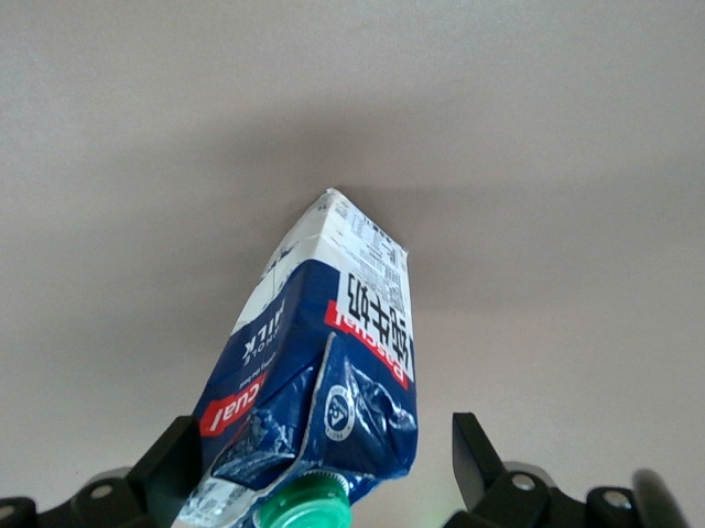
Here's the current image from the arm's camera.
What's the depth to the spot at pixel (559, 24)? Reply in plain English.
0.245 m.

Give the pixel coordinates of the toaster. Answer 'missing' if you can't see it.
missing

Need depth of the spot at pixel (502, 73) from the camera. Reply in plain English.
The camera is 0.257 m from the spot at pixel (502, 73).

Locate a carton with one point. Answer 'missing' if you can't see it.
(329, 353)

